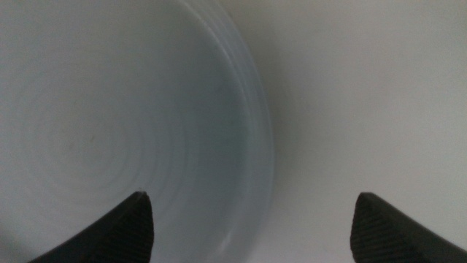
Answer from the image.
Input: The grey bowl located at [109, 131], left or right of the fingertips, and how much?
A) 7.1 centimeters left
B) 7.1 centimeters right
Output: A
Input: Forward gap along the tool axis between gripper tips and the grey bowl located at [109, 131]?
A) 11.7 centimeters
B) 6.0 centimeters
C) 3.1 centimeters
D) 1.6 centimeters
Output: B
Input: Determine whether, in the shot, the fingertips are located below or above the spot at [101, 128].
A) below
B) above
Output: A
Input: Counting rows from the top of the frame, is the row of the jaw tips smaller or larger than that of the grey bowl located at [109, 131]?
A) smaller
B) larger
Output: B
